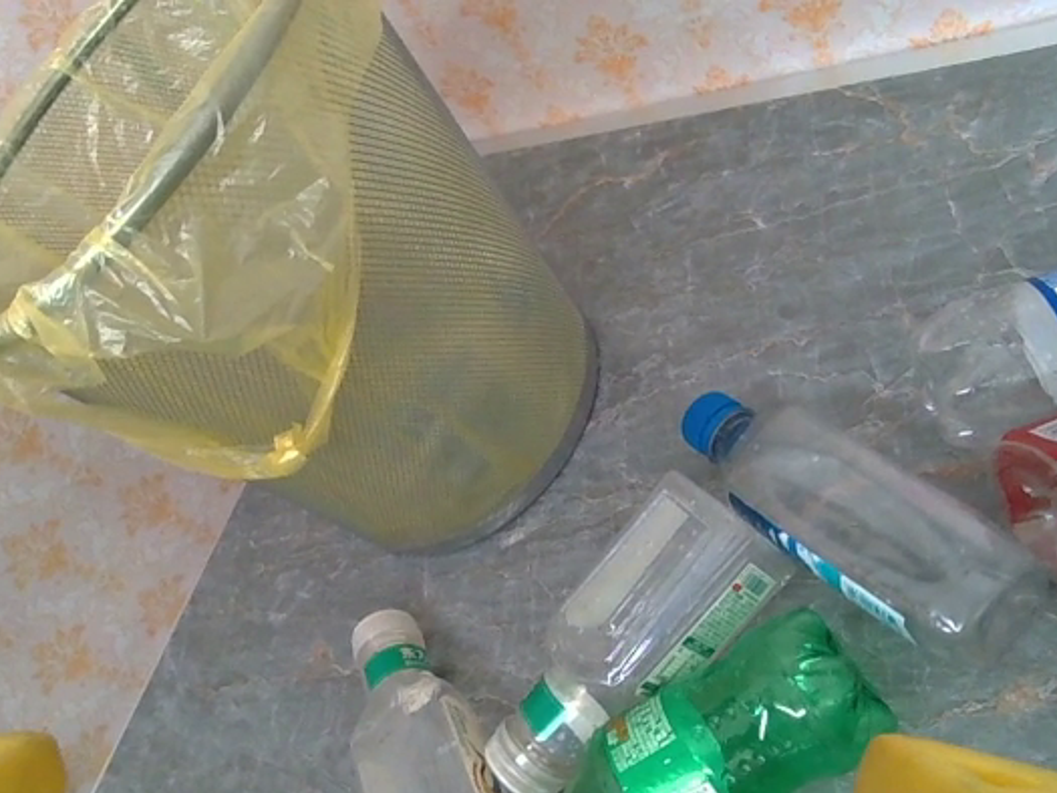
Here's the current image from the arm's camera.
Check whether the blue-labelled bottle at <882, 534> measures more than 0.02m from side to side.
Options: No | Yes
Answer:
Yes
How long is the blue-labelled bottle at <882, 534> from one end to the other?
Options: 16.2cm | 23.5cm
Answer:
16.2cm
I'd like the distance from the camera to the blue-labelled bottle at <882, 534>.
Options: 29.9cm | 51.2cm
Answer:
29.9cm
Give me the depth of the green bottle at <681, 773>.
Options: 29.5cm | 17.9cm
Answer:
29.5cm
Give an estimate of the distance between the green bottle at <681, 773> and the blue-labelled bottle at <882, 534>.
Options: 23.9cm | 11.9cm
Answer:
11.9cm
